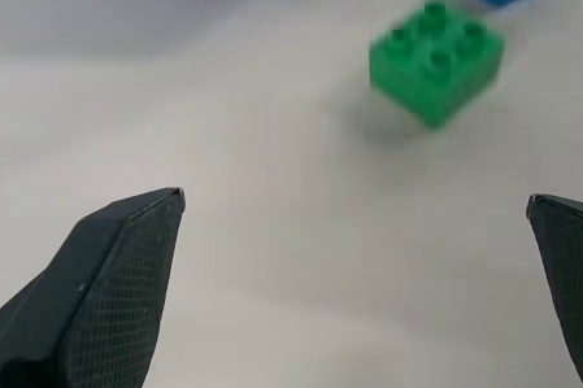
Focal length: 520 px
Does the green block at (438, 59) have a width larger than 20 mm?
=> yep
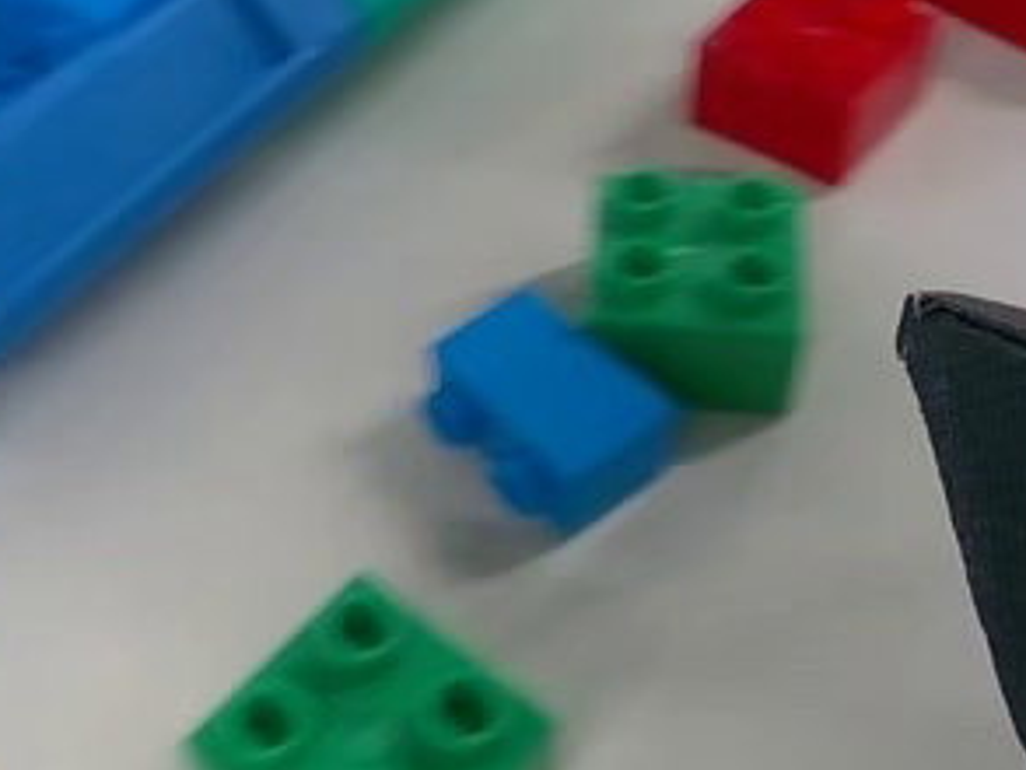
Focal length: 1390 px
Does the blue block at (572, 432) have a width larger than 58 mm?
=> nope
